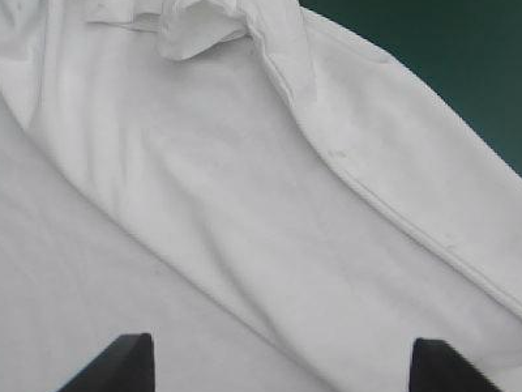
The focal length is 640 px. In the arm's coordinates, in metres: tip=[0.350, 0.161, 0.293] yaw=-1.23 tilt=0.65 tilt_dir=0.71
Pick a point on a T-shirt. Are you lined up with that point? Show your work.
T-shirt: at (186, 257)
Going straight down, the gripper lands at: (385, 374)
Error right in the image ≈ -0.105 m
Error up in the image ≈ 0.060 m
Image right, in the arm's axes = (cos(yaw), sin(yaw)) = (cos(-1.23), sin(-1.23)) = (0.334, -0.942)
Image up, in the arm's axes = (-sin(yaw), cos(yaw)) = (0.942, 0.334)
Move = error right × image right + error up × image up = -0.105 × (0.334, -0.942) + 0.060 × (0.942, 0.334) = (0.021, 0.119) m
Goal = tip + move = (0.350, 0.161) + (0.021, 0.119) = (0.371, 0.280) m
Distance to move = √(0.021² + 0.119²) = 0.121 m
Lined up (within 0.02 m)? 0.121 ≥ 0.02, so no
